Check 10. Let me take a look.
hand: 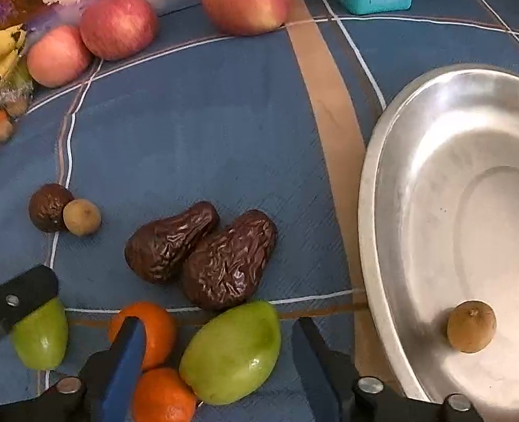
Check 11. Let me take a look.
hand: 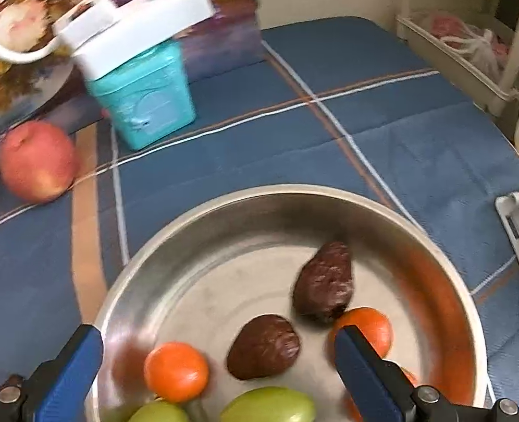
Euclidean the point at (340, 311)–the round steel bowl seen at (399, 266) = 54 mm.
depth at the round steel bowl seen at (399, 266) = 191 mm.
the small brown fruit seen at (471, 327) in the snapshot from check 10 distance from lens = 116 mm.
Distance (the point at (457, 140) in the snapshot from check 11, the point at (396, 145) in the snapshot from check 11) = 75 mm.
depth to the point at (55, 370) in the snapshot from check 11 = 67 mm.
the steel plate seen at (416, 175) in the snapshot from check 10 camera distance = 169 mm.
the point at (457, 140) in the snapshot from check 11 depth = 266 mm.
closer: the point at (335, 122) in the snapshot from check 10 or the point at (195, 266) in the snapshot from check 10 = The point at (195, 266) in the snapshot from check 10.
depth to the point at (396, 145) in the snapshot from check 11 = 264 mm.
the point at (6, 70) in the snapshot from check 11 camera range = 230 mm.
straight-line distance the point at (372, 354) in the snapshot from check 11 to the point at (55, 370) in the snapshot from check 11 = 94 mm.
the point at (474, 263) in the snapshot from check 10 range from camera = 147 mm.
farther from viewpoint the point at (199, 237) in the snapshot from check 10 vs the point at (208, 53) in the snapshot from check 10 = The point at (208, 53) in the snapshot from check 10.
